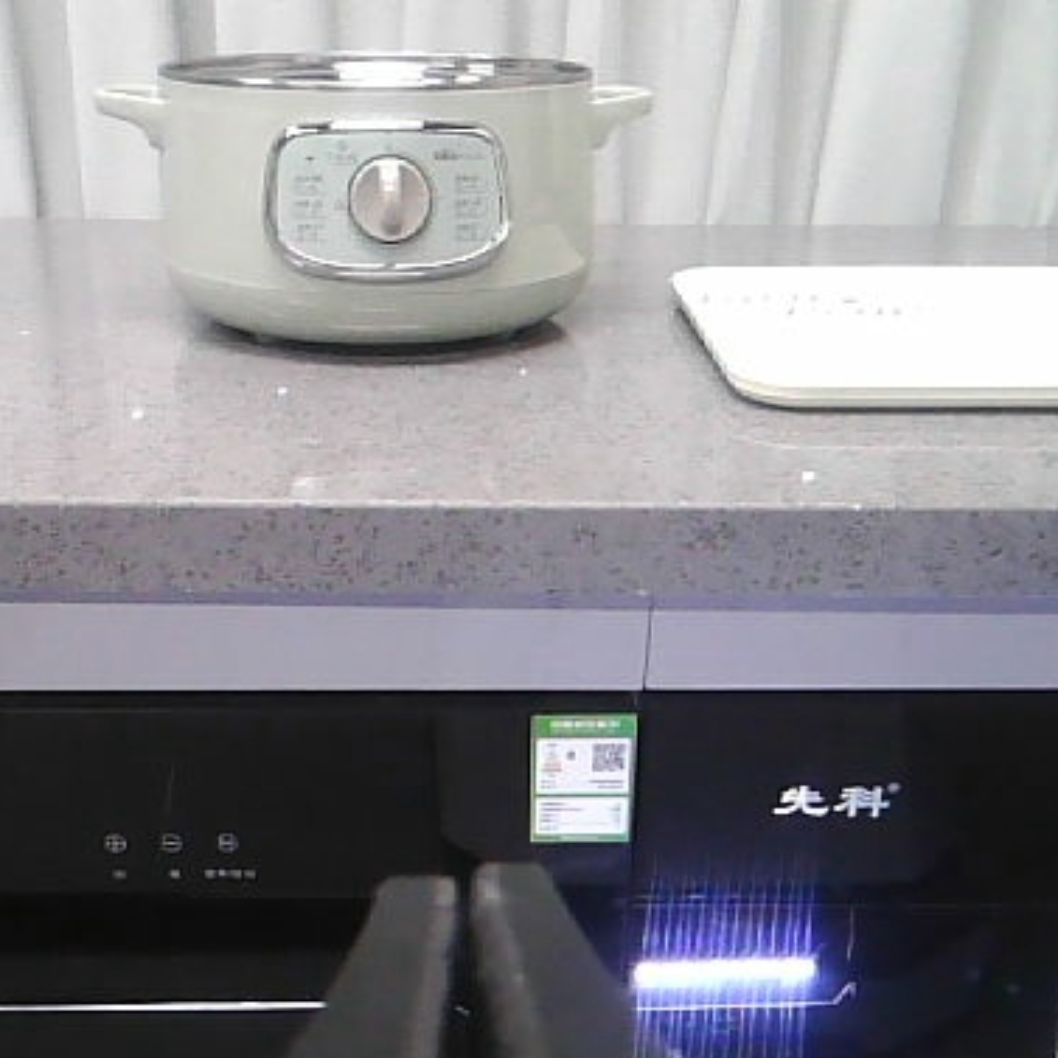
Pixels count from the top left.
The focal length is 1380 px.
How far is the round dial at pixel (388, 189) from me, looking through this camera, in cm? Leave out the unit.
66.4
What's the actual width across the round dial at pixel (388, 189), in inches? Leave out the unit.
1.5
